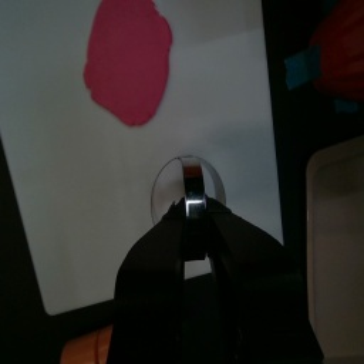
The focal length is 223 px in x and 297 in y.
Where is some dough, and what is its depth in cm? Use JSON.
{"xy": [128, 65], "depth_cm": 20.5}
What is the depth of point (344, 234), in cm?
25.3
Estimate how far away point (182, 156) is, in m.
0.218
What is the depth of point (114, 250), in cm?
22.7
